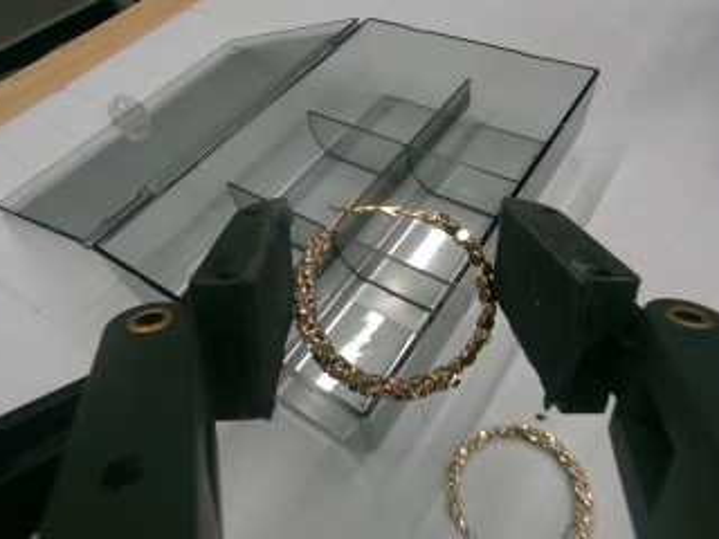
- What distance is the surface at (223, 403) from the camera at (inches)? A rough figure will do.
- The depth is 3 inches.
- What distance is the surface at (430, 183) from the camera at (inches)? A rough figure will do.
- The depth is 9 inches.
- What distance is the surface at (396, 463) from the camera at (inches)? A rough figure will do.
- The depth is 6 inches.
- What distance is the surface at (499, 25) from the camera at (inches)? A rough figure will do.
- The depth is 13 inches.
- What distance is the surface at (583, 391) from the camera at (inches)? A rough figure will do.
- The depth is 3 inches.
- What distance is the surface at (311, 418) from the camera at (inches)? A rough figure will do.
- The depth is 7 inches.
